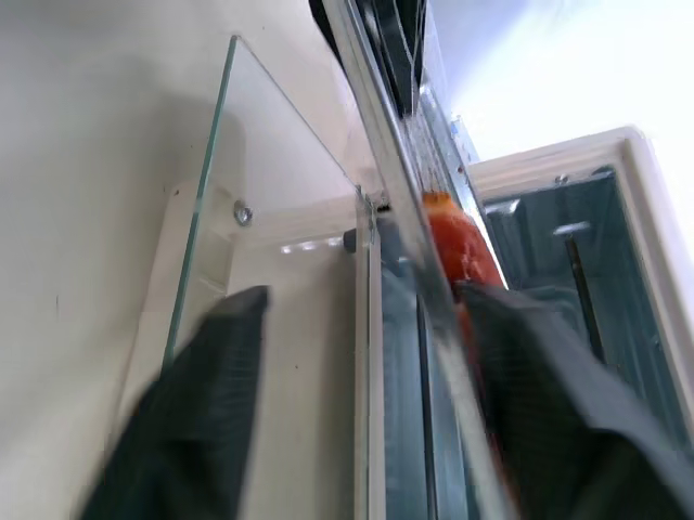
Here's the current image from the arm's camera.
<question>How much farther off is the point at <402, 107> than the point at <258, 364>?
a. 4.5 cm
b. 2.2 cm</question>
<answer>b</answer>
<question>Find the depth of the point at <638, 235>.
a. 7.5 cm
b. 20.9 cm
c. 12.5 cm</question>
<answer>b</answer>
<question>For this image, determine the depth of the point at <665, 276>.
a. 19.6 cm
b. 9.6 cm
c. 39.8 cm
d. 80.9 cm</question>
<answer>a</answer>
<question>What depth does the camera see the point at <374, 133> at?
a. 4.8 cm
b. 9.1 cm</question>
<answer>b</answer>
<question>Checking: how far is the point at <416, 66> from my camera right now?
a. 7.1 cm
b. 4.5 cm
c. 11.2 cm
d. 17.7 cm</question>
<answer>c</answer>
